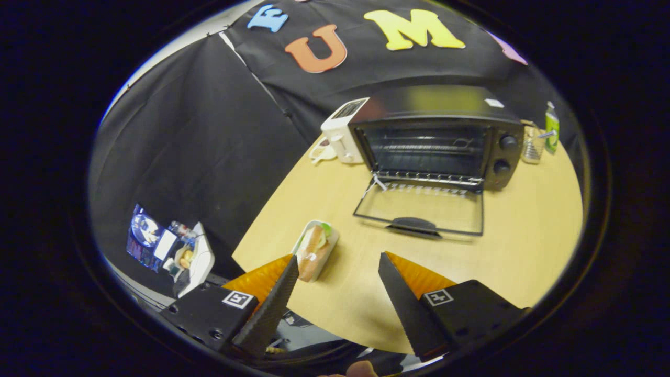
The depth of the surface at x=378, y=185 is 0.442m.
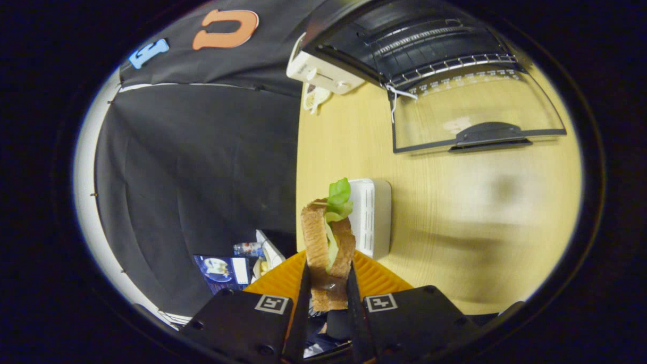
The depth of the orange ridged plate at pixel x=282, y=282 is 0.084m.
